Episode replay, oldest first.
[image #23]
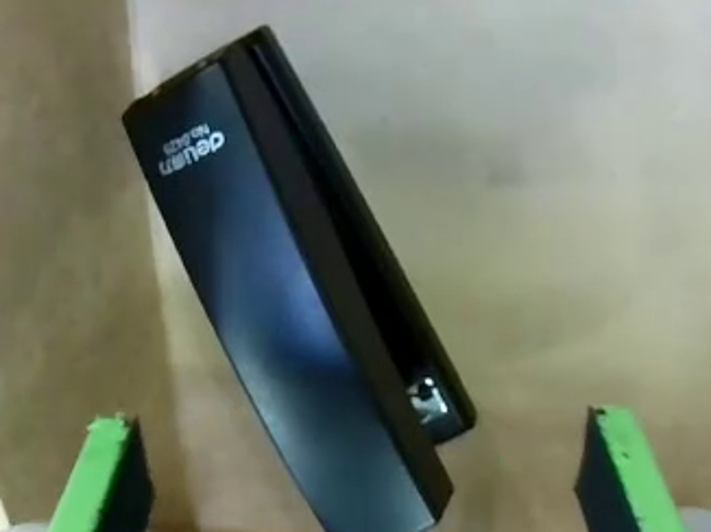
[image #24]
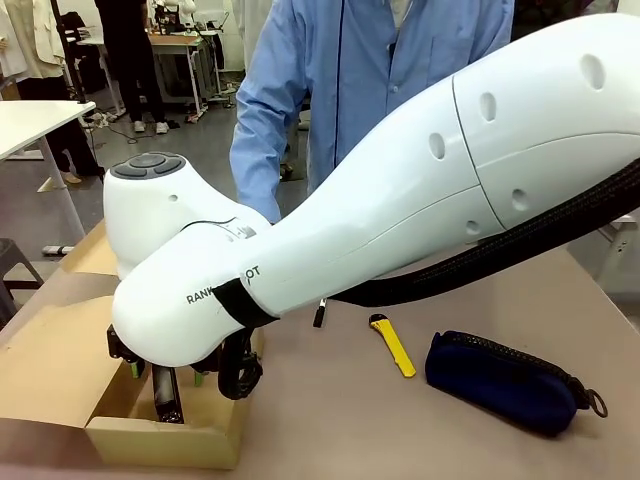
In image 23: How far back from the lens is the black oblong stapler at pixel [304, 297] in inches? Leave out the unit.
7
